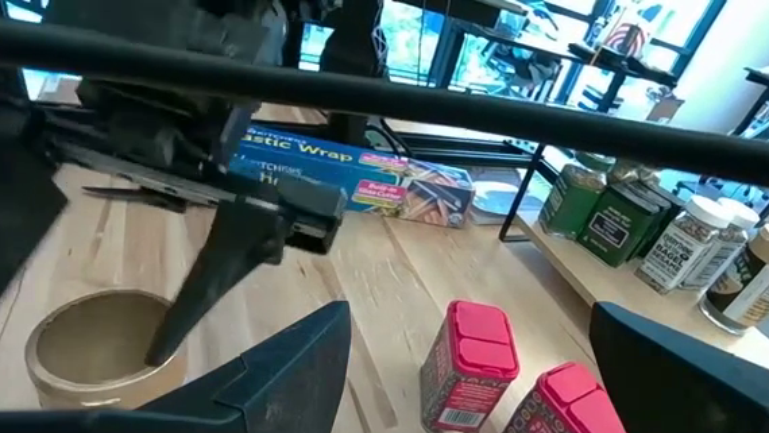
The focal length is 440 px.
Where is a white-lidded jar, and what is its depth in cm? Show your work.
Location: (734, 236)
Endpoints: (703, 287), (741, 203)
Span in pixels = √((741 − 703)² + (287 − 203)²) = 92 px
Actual span ≈ 10.3 cm
Depth = focal length × actual span / span in pixels = 440 × 10.3 / 92 = 49.3 cm
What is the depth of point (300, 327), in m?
0.089
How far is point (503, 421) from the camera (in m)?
0.354
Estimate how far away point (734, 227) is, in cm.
46.7
